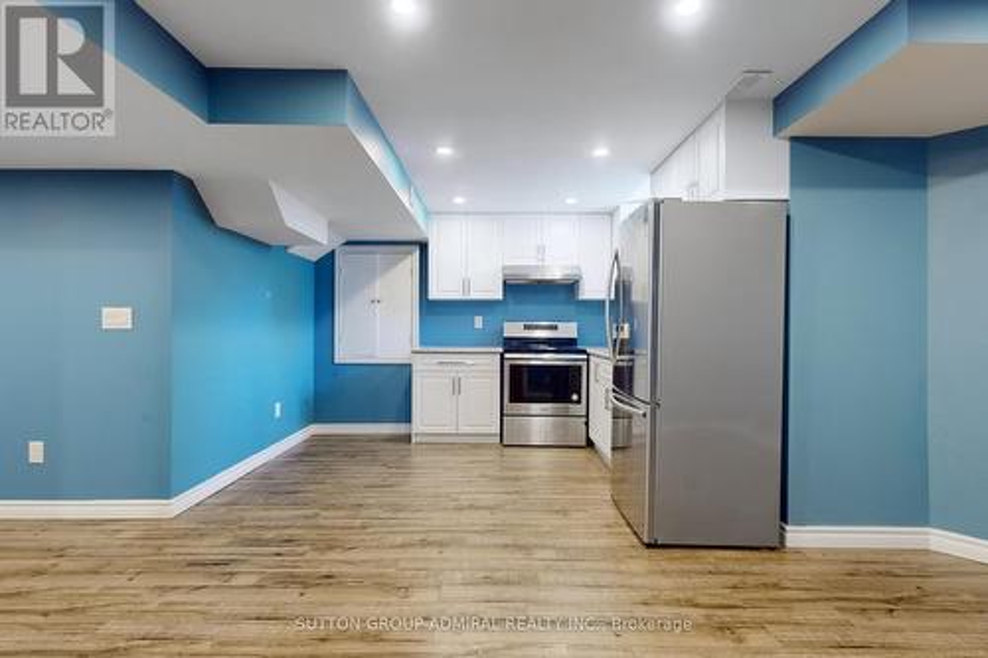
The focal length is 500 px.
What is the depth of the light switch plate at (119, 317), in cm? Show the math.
Endpoints: (100, 318), (134, 318)
True size ≈ 20.4 cm
Size in the image = 134 - 100 = 34 px
Depth = focal length × true size / size in the image = 500 × 20.4 / 34 = 300.0 cm
